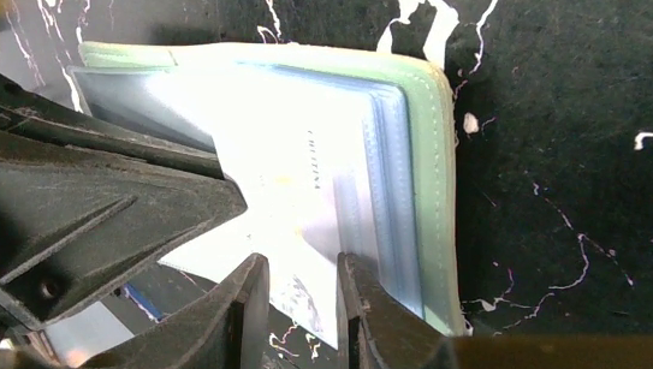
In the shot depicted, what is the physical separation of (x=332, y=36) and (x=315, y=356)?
138 millimetres

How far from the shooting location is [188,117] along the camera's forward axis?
0.18 m

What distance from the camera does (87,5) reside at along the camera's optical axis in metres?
0.22

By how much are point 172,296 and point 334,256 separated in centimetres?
18.8

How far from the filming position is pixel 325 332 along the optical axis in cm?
18.0

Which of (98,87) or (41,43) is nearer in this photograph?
(98,87)

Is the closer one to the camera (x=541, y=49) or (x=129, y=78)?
(x=541, y=49)

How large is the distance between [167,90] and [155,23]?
3.0 cm

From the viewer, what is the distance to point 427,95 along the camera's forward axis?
0.375 feet

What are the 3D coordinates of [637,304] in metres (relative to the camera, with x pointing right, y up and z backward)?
(0.066, -0.026, -0.109)

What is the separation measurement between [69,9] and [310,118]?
0.522ft

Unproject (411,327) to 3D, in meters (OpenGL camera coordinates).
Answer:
(0.015, -0.025, -0.089)

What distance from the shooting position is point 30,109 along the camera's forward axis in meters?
0.17

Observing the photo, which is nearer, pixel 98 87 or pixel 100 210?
pixel 100 210

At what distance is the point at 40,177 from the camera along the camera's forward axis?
15.6 centimetres

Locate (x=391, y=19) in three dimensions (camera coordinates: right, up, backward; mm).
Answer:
(15, 38, -121)

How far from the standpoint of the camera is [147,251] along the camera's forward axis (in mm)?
178

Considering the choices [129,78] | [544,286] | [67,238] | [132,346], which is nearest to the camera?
[132,346]

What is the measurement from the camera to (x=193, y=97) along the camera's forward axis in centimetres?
16.9

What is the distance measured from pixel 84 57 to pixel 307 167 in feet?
0.37

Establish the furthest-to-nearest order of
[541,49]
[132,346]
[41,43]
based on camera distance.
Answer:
1. [41,43]
2. [541,49]
3. [132,346]

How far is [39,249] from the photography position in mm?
164

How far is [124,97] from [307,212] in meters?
0.09
